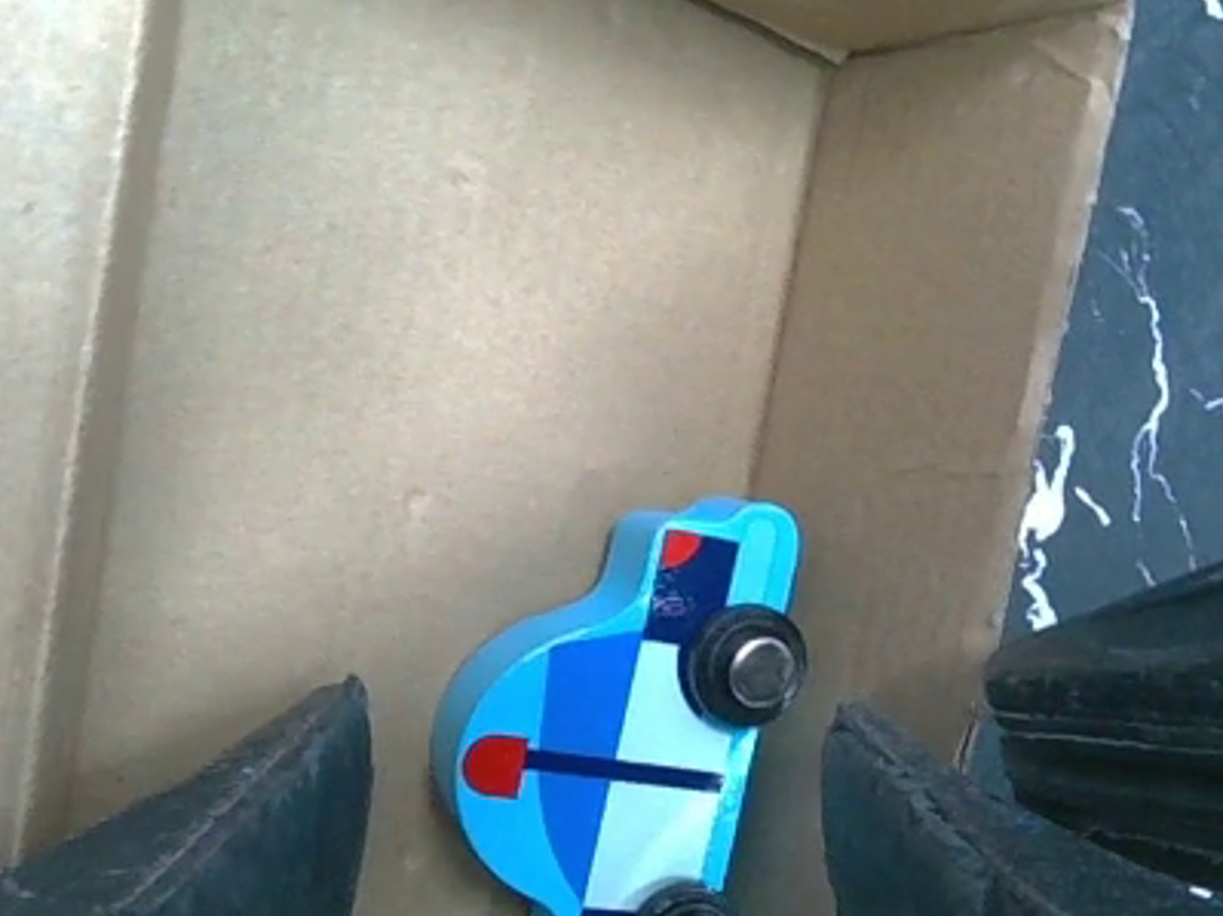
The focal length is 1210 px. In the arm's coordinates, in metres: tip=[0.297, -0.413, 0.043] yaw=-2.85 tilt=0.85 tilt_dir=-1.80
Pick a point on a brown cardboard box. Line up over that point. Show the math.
Brown cardboard box: pixel (206, 252)
Spot straight below the gripper: (573, 719)
Offset right in the image ~ -0.038 m
Offset up in the image ~ 0.056 m
Image right, in the arm's axes = (cos(yaw), sin(yaw)) = (cos(-2.85), sin(-2.85)) = (-0.958, -0.287)
Image up, in the arm's axes = (-sin(yaw), cos(yaw)) = (0.287, -0.958)
Move = offset right * image right + offset up * image up = -0.038 * (-0.958, -0.287) + 0.056 * (0.287, -0.958) = (0.052, -0.043) m
Goal = tip + move = (0.297, -0.413) + (0.052, -0.043) = (0.349, -0.456) m
Length of the move = sqrt(0.052**2 + (-0.043)**2) = 0.067 m
Lined up before moving (within 0.02 m)? 0.067 >= 0.02, so no
